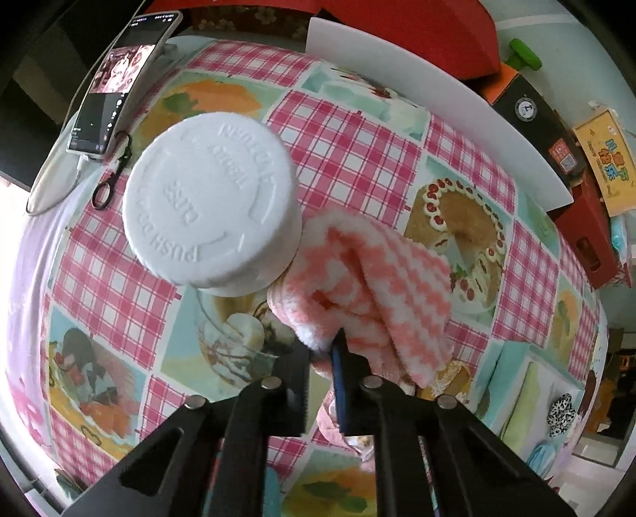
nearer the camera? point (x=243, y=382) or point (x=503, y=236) point (x=243, y=382)
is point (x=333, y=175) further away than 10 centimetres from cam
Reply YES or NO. YES
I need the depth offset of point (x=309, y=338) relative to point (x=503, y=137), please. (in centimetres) -8.5 centimetres
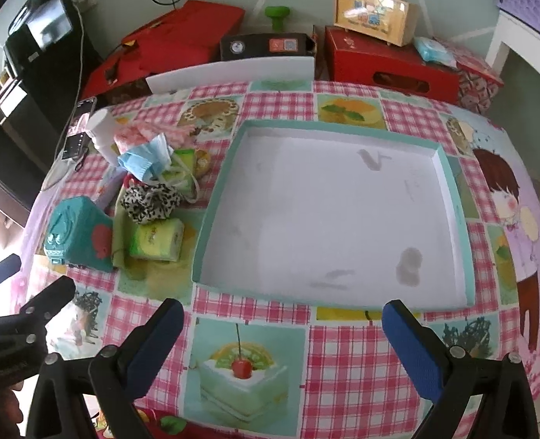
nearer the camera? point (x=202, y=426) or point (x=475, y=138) point (x=202, y=426)
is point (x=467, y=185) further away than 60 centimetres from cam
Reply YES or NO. NO
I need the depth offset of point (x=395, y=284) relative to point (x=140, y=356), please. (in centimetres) 15.1 centimetres
